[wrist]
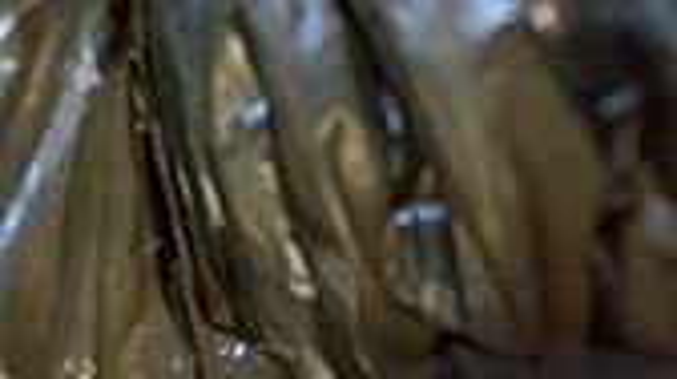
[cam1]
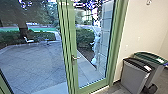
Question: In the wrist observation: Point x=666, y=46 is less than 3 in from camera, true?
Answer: No.

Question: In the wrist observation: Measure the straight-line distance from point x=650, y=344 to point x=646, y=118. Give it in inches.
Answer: 2.3

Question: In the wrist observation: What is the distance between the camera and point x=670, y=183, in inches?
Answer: 3.7

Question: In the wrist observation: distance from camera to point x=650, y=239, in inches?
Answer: 3.8

